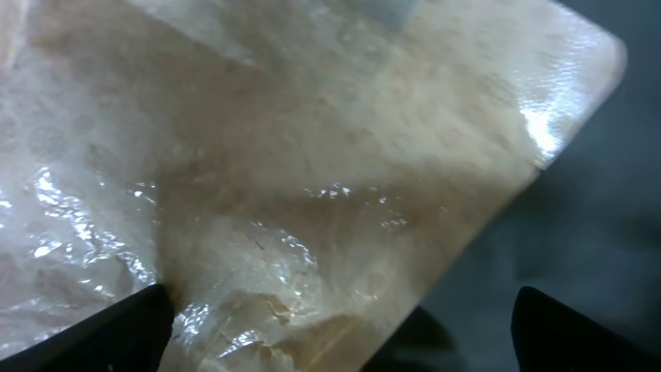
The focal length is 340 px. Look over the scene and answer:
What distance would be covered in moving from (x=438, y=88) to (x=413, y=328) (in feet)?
0.249

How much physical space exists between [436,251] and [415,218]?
0.012m

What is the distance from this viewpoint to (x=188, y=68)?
3.74 inches

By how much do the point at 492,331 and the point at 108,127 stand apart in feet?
0.441

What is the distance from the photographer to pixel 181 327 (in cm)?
9.7

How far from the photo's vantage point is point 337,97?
0.095 m

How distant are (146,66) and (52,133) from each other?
0.033m

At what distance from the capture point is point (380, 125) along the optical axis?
9.5cm

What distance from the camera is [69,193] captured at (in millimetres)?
97

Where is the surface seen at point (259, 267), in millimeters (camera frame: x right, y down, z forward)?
(-21, 23, 98)

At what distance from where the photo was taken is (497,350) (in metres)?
0.110

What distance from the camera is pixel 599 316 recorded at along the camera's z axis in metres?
0.106

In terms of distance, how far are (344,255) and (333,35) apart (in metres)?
0.063

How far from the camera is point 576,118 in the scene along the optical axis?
0.304ft

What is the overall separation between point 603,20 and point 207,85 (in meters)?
0.108

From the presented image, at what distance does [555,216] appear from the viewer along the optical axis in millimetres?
100

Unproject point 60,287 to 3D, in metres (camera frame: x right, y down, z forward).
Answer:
(-0.080, 0.030, 0.098)

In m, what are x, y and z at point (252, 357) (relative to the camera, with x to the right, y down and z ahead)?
(-0.023, 0.050, 0.098)
